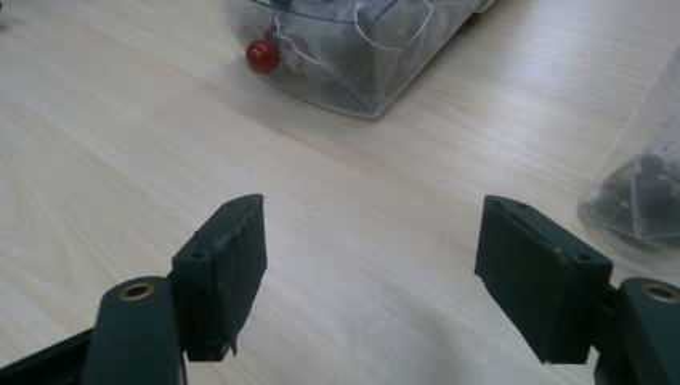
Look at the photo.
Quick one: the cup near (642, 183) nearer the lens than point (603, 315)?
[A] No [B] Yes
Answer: [A] No
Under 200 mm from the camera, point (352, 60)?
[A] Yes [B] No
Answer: [A] Yes
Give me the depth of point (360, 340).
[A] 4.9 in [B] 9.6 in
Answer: [A] 4.9 in
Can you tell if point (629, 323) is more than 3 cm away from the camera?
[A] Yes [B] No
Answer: [A] Yes
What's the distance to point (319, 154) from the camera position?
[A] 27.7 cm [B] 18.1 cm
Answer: [B] 18.1 cm
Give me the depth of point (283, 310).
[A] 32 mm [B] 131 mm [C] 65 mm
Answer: [B] 131 mm
